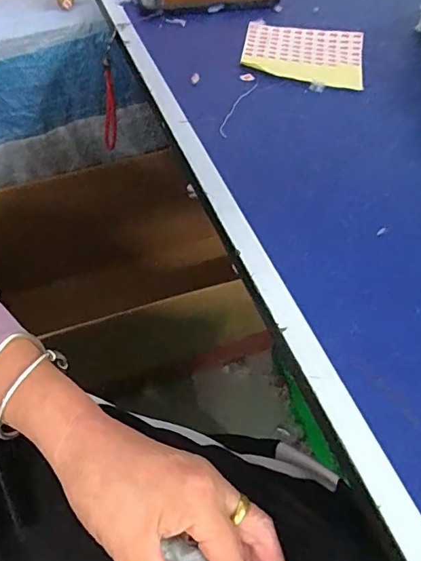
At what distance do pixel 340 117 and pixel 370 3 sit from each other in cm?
24.4

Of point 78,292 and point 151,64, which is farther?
point 78,292

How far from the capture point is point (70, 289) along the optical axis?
35.35 inches

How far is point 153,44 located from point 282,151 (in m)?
0.190

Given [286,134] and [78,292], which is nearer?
[286,134]

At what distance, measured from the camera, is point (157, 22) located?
492 millimetres

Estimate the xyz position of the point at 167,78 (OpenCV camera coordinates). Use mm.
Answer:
(-46, -204, 445)

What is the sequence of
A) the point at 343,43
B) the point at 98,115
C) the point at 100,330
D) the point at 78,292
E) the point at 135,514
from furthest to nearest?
the point at 78,292, the point at 100,330, the point at 98,115, the point at 343,43, the point at 135,514

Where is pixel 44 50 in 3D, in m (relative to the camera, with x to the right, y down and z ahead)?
(-0.210, -0.291, 0.532)

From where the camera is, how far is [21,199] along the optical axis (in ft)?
2.637

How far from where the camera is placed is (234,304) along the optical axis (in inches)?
24.40

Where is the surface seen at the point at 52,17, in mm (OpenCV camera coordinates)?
(-200, -333, 531)

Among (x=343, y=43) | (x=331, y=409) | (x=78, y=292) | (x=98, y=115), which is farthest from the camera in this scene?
(x=78, y=292)

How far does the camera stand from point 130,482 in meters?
0.261

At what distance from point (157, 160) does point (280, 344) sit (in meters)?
0.519

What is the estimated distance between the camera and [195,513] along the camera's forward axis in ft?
0.855

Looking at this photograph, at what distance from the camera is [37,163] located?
657mm

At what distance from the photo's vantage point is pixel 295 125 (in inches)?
17.47

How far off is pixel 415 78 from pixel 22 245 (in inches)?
27.15

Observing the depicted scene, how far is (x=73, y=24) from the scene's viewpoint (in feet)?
1.761

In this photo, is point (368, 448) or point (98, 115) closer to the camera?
point (368, 448)

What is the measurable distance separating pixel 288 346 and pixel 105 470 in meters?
0.134

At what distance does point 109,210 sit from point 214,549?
2.145 feet
